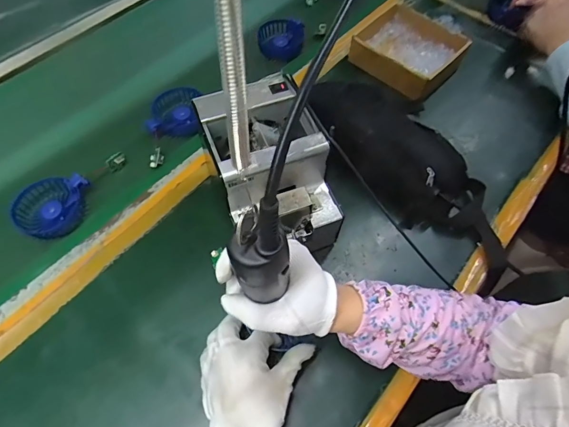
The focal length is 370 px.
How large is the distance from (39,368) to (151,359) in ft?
0.419

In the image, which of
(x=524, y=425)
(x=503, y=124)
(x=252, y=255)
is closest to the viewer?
(x=252, y=255)

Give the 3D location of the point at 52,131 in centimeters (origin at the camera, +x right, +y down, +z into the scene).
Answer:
(-37.6, -13.2, 59.4)

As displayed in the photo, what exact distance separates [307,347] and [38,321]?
326mm

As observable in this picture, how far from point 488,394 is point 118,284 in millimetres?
413

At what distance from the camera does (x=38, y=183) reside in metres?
0.509

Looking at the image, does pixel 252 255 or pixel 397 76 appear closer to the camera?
pixel 252 255

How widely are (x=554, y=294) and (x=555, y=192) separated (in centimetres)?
52.0

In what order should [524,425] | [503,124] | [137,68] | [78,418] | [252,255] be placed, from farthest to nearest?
[137,68], [503,124], [78,418], [524,425], [252,255]

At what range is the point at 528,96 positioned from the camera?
0.544 m

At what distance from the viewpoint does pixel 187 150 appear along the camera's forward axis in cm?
56.4

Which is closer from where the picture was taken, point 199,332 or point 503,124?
point 199,332

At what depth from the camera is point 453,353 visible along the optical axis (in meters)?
0.367

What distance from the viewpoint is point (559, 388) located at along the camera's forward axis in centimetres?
24.2

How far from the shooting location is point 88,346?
0.435 m

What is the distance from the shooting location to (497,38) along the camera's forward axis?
61.4 cm

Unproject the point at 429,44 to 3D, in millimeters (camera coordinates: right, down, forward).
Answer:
(235, -273, 602)

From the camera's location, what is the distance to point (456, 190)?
0.497 metres

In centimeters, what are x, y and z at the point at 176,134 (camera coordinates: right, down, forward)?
(-16.5, -12.1, 56.3)

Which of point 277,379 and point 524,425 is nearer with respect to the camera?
point 524,425

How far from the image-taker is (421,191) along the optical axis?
1.582ft

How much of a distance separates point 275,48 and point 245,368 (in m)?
0.528

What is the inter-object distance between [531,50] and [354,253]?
41.3 cm
